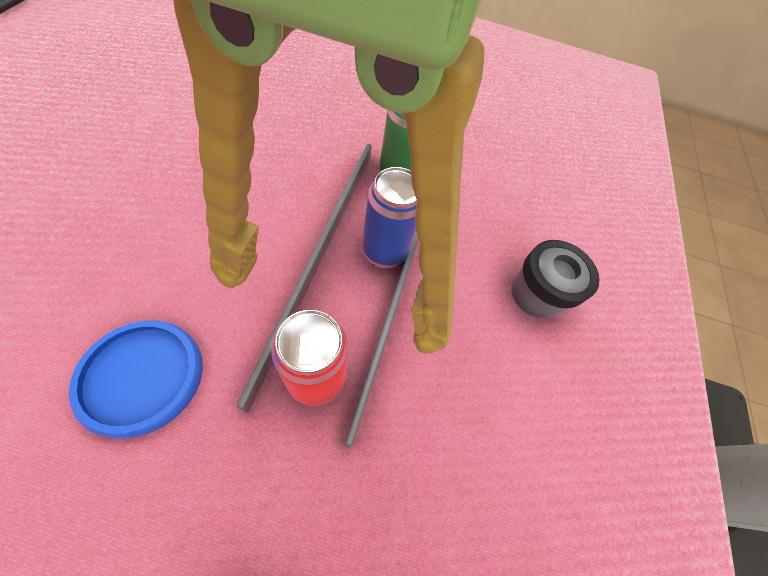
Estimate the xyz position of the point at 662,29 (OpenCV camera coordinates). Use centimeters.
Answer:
(143.7, -133.4, 181.3)

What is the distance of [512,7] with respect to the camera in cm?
191.8

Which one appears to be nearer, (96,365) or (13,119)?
(96,365)

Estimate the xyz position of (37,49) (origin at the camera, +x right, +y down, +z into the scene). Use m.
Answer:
(-0.535, -0.368, 0.542)

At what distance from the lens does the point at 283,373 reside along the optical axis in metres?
0.256

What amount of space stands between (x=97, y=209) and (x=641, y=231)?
73.3cm

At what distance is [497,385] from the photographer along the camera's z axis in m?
0.382

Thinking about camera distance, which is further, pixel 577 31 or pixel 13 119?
pixel 577 31

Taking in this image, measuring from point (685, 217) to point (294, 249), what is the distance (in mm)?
1962

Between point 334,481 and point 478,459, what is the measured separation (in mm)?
140

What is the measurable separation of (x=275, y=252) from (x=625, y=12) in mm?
2374

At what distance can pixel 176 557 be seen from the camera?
0.927ft

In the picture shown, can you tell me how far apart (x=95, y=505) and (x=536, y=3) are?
2550mm

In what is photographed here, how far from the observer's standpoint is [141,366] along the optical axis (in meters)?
0.342

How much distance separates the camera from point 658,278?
0.482m

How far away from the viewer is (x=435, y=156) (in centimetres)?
8.7

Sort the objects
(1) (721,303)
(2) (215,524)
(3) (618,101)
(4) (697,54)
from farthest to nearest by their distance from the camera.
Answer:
(4) (697,54) → (1) (721,303) → (3) (618,101) → (2) (215,524)

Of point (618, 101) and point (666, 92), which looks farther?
point (666, 92)

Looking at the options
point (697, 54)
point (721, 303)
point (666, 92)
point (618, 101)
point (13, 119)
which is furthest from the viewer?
point (666, 92)

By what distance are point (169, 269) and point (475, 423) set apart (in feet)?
1.231

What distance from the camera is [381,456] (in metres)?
0.335

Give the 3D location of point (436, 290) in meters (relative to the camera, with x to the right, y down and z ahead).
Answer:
(0.021, 0.001, 0.140)

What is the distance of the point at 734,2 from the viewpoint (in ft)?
5.439
